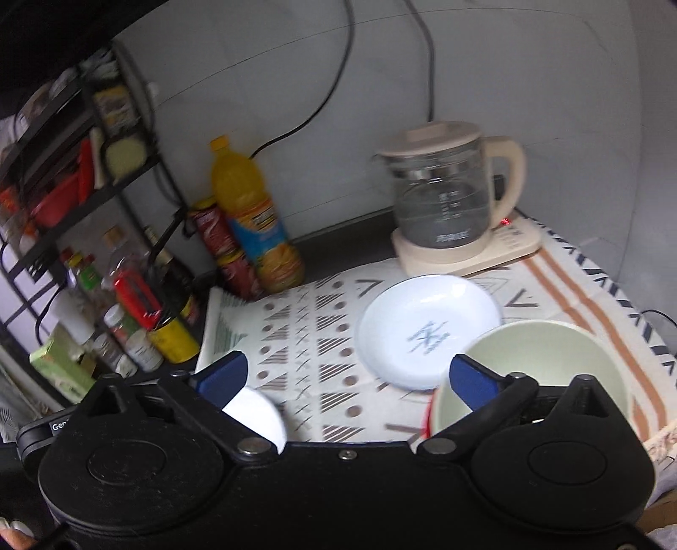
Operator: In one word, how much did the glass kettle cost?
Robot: Unknown
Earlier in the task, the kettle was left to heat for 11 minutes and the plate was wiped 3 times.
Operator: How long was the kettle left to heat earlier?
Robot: 11 minutes
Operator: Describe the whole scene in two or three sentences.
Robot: A counter covered with a patterned cloth holds a glass kettle on a base, a white plate and a pale green bowl. On the left, a dark rack and the area near it are crowded with bottles and containers, and a large yellow bottle stands by the tiled wall. Black gripper parts fill the bottom of the view.
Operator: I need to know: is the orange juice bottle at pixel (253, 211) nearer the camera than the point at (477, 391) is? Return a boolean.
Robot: False
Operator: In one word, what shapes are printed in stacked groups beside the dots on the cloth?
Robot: Triangles
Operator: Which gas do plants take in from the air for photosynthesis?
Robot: Carbon dioxide
